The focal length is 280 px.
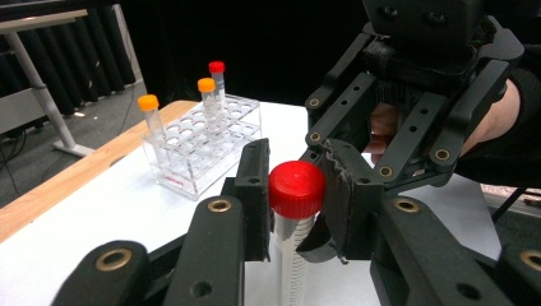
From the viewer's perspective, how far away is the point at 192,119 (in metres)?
0.386

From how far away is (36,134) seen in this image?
1.822m

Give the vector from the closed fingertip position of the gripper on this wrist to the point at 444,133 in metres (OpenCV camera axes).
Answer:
(0.063, -0.016, 0.001)

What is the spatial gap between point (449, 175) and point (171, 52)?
1.506 metres

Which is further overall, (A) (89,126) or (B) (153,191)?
(A) (89,126)

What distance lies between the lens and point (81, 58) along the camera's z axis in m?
2.032

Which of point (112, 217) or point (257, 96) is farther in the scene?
point (257, 96)

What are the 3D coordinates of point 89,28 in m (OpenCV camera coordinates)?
(-1.353, -0.938, 2.060)

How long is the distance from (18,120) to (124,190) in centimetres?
153.5

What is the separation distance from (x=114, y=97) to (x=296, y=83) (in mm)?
1887

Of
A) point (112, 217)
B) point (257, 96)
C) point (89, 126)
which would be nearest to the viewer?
point (112, 217)

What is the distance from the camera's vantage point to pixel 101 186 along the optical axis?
0.380 metres

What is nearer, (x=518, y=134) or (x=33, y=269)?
(x=518, y=134)

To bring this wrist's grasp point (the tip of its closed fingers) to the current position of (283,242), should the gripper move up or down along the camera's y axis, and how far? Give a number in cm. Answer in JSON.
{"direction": "down", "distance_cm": 2.4}

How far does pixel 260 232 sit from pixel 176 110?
0.594 metres

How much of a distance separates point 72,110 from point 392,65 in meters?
2.467

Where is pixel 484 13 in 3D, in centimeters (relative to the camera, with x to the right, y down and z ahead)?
(8.9, -5.9, 11.5)

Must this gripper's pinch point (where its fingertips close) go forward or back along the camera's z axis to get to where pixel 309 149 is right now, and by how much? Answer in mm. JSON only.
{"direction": "forward", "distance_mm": 28}

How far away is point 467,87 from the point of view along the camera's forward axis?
0.124 meters

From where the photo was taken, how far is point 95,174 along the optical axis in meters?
0.439

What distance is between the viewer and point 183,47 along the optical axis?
4.539 feet

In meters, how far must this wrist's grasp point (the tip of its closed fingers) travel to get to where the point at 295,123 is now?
0.398

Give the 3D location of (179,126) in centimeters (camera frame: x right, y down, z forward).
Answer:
(-12.1, -3.6, 36.9)

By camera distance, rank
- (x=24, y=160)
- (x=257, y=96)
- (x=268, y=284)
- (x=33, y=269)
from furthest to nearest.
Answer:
(x=24, y=160), (x=257, y=96), (x=33, y=269), (x=268, y=284)

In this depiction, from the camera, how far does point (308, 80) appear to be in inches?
41.38

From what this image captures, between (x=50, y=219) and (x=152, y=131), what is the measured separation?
163mm

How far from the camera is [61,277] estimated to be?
26.9cm
